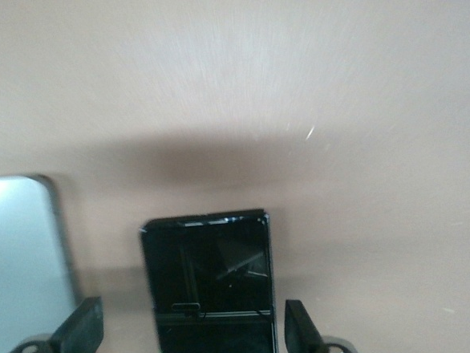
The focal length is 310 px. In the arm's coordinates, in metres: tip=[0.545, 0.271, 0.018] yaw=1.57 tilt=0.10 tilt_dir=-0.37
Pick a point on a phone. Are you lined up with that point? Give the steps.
Phone: pixel (208, 293)
Where the gripper would land: (198, 297)
Error right in the picture ≈ 0.005 m
Error up in the picture ≈ 0.002 m
Picture right, in the arm's axes = (cos(yaw), sin(yaw)) = (cos(1.57), sin(1.57)) = (0.001, 1.000)
Picture up, in the arm's axes = (-sin(yaw), cos(yaw)) = (-1.000, 0.001)
Move = error right × picture right + error up × picture up = 0.005 × (0.001, 1.000) + 0.002 × (-1.000, 0.001) = (-0.002, 0.005) m
New position = tip + move = (0.545, 0.271) + (-0.002, 0.005) = (0.543, 0.276) m
Distance to move = √((-0.002)² + 0.005²) = 0.005 m
Lined up (within 0.02 m)? 0.005 < 0.02, so yes
